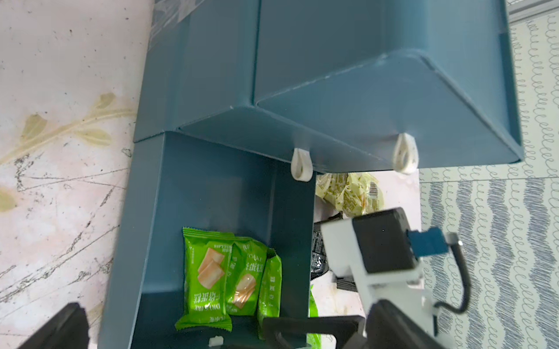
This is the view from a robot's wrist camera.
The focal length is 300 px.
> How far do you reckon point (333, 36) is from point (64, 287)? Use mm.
236mm
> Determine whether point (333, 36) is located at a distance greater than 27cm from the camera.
nope
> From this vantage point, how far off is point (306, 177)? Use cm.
23.1cm
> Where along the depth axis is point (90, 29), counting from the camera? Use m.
0.217m
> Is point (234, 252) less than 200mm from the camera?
nope
